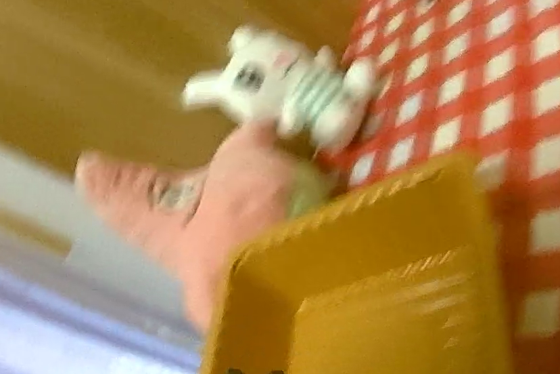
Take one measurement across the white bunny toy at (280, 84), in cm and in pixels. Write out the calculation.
Actual size ≈ 15.4 cm
Edges: (225, 67), (365, 111)
Size in the image = sqrt((365 - 225)^2 + (111 - 67)^2) = 147 px
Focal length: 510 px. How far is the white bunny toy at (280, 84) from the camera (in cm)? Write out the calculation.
Depth = focal length * actual size / size in the image = 510 * 15.4 / 147 = 53.4 cm
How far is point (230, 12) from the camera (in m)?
0.58
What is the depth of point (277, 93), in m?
0.49
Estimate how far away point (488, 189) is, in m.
0.33
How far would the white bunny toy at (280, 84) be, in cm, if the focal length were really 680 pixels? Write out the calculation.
Depth = focal length * actual size / size in the image = 680 * 15.4 / 147 = 71.2 cm
